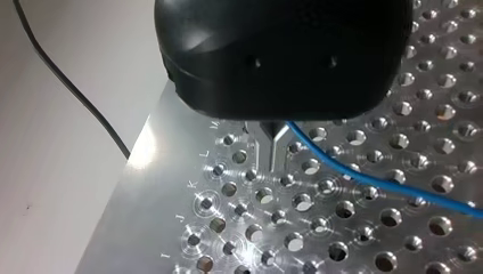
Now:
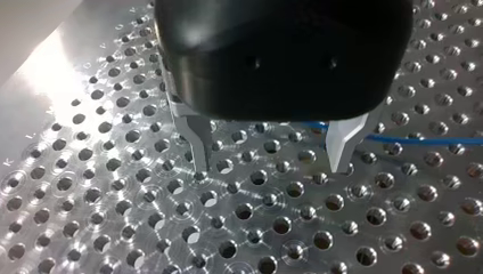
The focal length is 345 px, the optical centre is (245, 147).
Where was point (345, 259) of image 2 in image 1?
out of view
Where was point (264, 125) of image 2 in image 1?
[470, 93]
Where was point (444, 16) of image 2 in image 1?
out of view
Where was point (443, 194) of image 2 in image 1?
out of view
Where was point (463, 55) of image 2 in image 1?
out of view
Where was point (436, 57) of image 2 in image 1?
out of view
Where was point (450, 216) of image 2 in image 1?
out of view
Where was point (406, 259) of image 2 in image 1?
out of view
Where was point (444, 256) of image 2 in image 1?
out of view
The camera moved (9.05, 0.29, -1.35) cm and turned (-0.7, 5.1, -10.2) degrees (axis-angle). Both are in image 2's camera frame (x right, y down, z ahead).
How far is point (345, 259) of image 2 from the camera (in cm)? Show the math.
Same point in image 1: out of view, so can't triangulate
Depth by eye ≈ 15.8 cm
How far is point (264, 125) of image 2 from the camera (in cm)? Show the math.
Same point in image 1: (470, 93)
Lens distortion: small
Without the rotation = (470, 93) rotated by (0.7, -5.1, 10.2) degrees = (435, 128)
Parallax in x = 435 - 264 = 171 px
Pixels from centre = 435 - 245 = 190 px
Depth = (focal length · move right - pixels from centre · move ahead) / parallax = (345 · 9.05 - 190 · (-1.35)) / 171 = (3122.25 - (-256.5)) / 171 = 3378.75 / 171 = 19.8 cm
